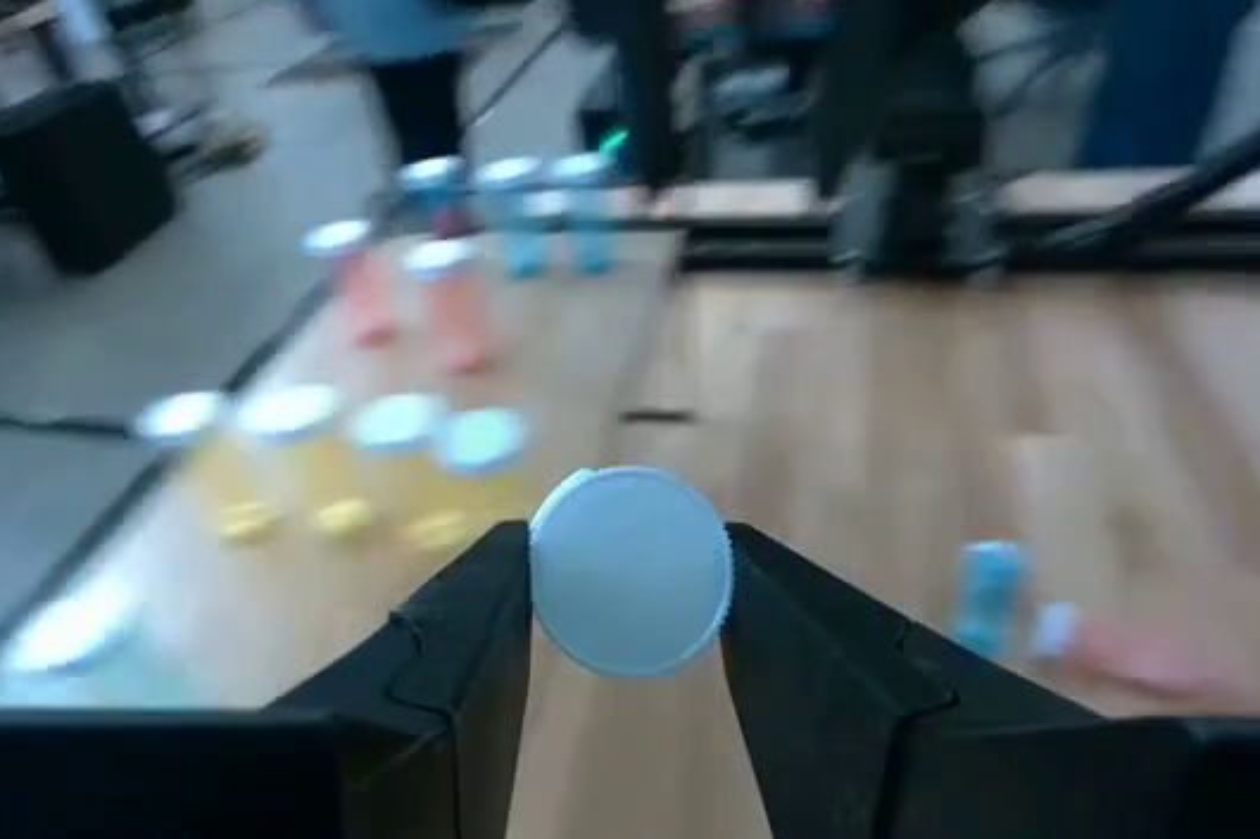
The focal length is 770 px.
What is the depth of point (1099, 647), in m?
0.37
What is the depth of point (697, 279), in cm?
69.7
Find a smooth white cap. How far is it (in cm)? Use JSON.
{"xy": [631, 571], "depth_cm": 9.6}
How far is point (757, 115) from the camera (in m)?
2.60
